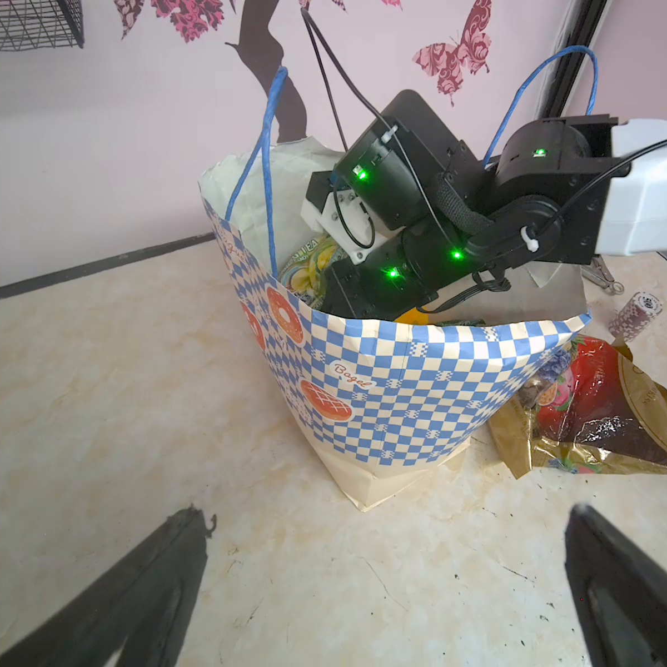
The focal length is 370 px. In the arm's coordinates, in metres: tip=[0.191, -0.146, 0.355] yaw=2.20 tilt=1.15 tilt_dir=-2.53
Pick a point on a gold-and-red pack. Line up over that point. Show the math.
Gold-and-red pack: pixel (603, 411)
Spot straight below the gripper: (364, 613)
Gap right in the image ≈ 0.274 m
Gap up in the image ≈ 0.176 m
Image right, in the arm's axes = (cos(yaw), sin(yaw)) = (cos(2.20), sin(2.20)) = (-0.589, 0.808)
Image up, in the arm's axes = (-sin(yaw), cos(yaw)) = (-0.808, -0.589)
Move = gap right · image right + gap up · image up = 0.274 · (-0.589, 0.808) + 0.176 · (-0.808, -0.589) = (-0.304, 0.118) m
Target = tip + move = (0.191, -0.146) + (-0.304, 0.118) = (-0.113, -0.028) m
Length of the move = √((-0.304)² + 0.118²) = 0.326 m
Lined up before moving (within 0.02 m)? 0.326 ≥ 0.02, so no
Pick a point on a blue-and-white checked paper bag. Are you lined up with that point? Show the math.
Blue-and-white checked paper bag: pixel (396, 393)
Spot straight below the gripper: (364, 613)
Gap right in the image ≈ 0.018 m
Gap up in the image ≈ 0.117 m
Image right, in the arm's axes = (cos(yaw), sin(yaw)) = (cos(2.20), sin(2.20)) = (-0.589, 0.808)
Image up, in the arm's axes = (-sin(yaw), cos(yaw)) = (-0.808, -0.589)
Move = gap right · image right + gap up · image up = 0.018 · (-0.589, 0.808) + 0.117 · (-0.808, -0.589) = (-0.105, -0.054) m
Target = tip + move = (0.191, -0.146) + (-0.105, -0.054) = (0.086, -0.200) m
Length of the move = √((-0.105)² + (-0.054)²) = 0.118 m
Lined up (within 0.02 m)? 0.118 ≥ 0.02, so no
